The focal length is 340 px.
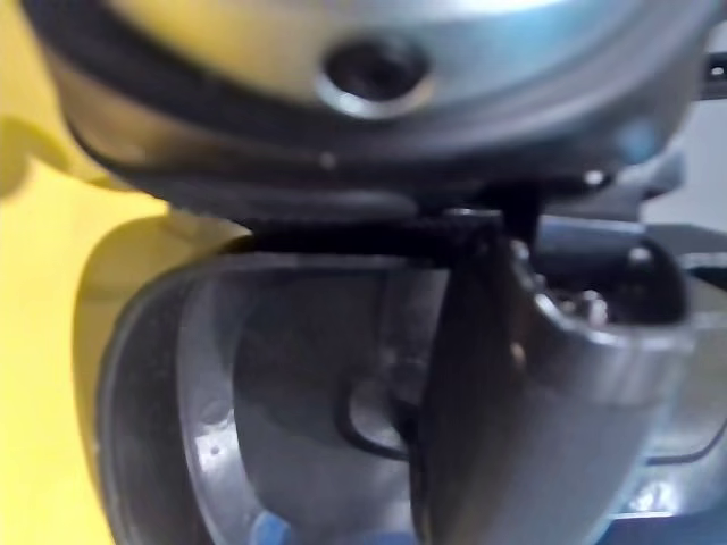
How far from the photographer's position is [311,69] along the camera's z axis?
4.3cm

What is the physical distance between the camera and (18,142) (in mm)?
82

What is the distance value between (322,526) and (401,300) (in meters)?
0.09

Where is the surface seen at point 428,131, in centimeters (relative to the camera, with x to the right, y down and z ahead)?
(0.7, -2.2, 4.7)

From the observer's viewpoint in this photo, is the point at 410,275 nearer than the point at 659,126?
No

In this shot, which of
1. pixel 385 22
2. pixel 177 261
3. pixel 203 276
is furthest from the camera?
pixel 177 261

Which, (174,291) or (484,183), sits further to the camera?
(174,291)

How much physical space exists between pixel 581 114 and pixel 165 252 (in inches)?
4.55

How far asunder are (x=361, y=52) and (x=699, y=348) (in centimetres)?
14.6

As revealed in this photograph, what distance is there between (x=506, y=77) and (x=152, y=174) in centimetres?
5.6

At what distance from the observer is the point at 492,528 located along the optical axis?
0.197 ft

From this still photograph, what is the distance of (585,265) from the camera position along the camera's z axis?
56 millimetres

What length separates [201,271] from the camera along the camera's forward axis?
80mm

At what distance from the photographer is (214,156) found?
0.170 ft

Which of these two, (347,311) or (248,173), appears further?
(347,311)

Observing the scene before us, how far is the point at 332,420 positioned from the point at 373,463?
0.069ft

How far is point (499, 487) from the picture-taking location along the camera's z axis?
5.7 cm

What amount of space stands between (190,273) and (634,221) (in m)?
0.09

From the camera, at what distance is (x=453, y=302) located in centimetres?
6.9

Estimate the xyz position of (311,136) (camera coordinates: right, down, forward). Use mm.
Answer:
(-9, -21, 48)

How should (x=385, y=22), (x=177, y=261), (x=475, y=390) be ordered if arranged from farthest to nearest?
(x=177, y=261) > (x=475, y=390) > (x=385, y=22)

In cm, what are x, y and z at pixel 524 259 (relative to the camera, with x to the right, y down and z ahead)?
(2.2, -0.5, 5.2)

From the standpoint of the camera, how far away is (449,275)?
0.251 feet
